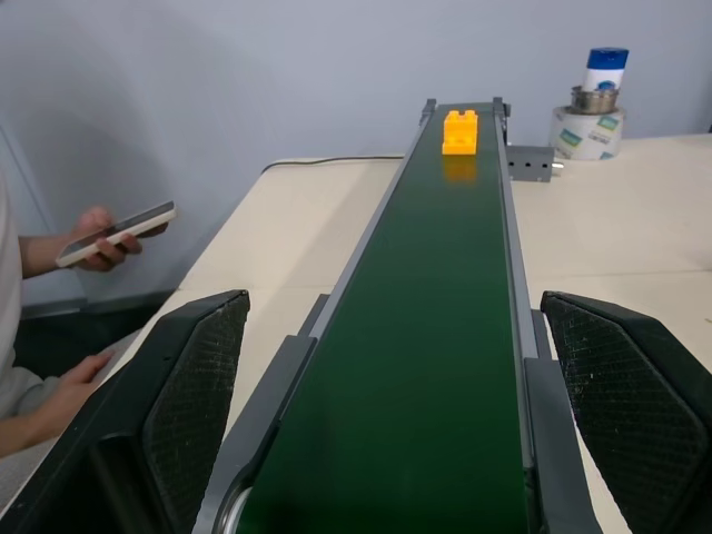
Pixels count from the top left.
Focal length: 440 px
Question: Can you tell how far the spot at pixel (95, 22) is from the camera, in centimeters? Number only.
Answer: 82.6

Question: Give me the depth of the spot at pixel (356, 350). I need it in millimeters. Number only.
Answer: 171

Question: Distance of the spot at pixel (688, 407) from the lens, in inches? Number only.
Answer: 2.4

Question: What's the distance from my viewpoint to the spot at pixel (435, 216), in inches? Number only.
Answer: 11.1

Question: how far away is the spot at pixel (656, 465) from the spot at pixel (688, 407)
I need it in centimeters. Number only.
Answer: 1.2

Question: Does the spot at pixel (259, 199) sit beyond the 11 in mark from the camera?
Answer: Yes.

